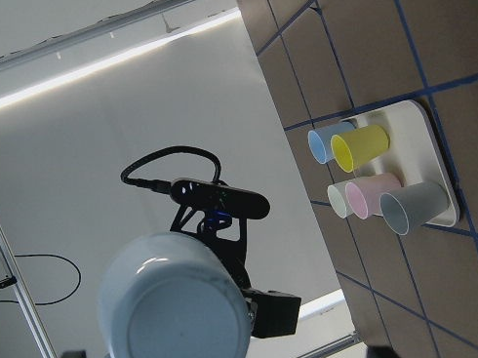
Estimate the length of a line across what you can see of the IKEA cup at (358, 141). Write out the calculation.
Actual size: about 6.5 cm
Edge pixels: (353, 130), (368, 161)
Size in pixels = sqrt((368 - 353)^2 + (161 - 130)^2) = 34 px
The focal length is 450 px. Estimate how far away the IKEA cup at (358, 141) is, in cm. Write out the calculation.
Distance = focal length * actual size / size in pixels = 450 * 6.5 / 34 = 86.0 cm
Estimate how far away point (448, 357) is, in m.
0.937
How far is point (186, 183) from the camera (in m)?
0.395
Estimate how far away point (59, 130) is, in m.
2.428
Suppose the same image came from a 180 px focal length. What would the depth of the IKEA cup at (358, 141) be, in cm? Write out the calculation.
Distance = focal length * actual size / size in pixels = 180 * 6.5 / 34 = 34.4 cm
